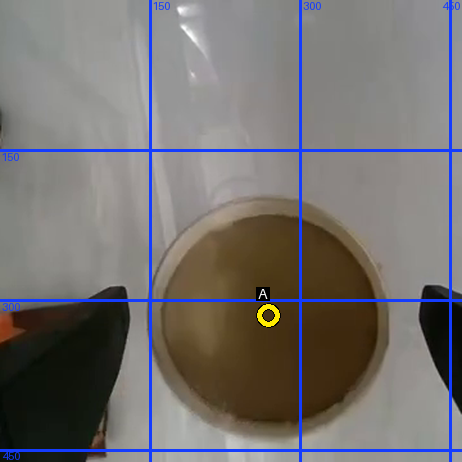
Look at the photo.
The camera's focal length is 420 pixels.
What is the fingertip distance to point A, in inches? approx. 0.2 inches
